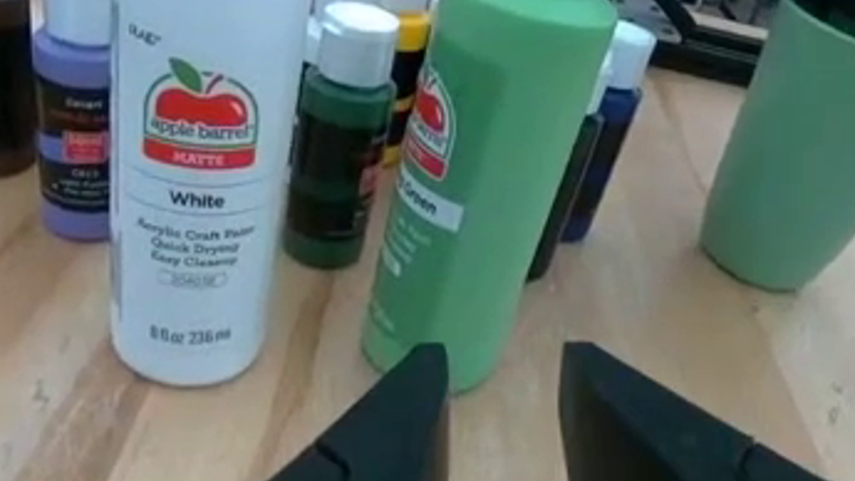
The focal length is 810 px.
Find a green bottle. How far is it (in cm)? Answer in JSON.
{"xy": [521, 38], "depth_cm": 20.3}
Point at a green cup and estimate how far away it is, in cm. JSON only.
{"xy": [846, 112], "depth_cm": 31.0}
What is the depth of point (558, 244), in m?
0.339
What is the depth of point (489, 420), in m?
0.271
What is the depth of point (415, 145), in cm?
23.7
